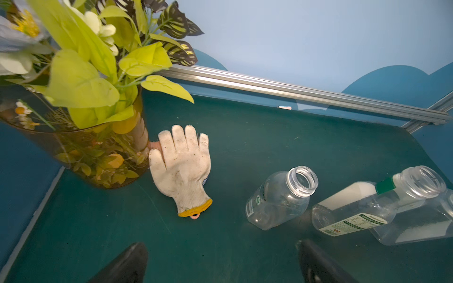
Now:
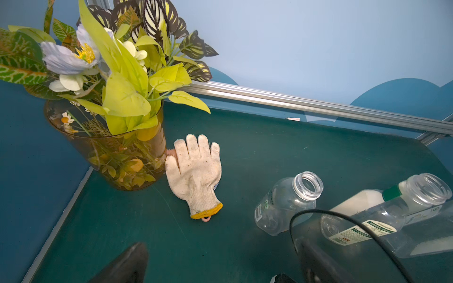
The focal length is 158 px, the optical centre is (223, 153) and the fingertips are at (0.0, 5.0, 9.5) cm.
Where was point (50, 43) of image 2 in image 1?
out of view
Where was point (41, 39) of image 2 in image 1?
out of view
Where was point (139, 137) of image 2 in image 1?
[115, 130]
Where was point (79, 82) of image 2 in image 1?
[24, 63]
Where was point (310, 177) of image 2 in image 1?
[304, 172]
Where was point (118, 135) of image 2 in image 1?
[86, 128]
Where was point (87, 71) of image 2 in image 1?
[34, 48]
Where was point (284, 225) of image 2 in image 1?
[276, 219]
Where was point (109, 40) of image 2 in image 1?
[58, 7]
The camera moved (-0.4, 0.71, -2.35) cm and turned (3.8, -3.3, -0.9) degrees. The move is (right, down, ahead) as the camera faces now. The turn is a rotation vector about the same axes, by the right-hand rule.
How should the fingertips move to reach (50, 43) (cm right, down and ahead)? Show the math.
In image 1: out of view, so can't triangulate
Estimated depth ~ 15.9 cm
Right of the camera ~ -17.3 cm
Down from the camera ~ -10.5 cm
From the fingertips = (right, down, depth) - fingertips = (-17.3, -10.5, 15.9) - (0.0, 5.0, 9.5) = (-17.3, -15.5, 6.4) cm
Between the fingers? no
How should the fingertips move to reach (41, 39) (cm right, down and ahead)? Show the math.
In image 1: out of view, so can't triangulate
Estimated depth ~ 16.7 cm
Right of the camera ~ -19.1 cm
Down from the camera ~ -11.4 cm
From the fingertips = (right, down, depth) - fingertips = (-19.1, -11.4, 16.7) - (0.0, 5.0, 9.5) = (-19.1, -16.4, 7.2) cm
Between the fingers? no
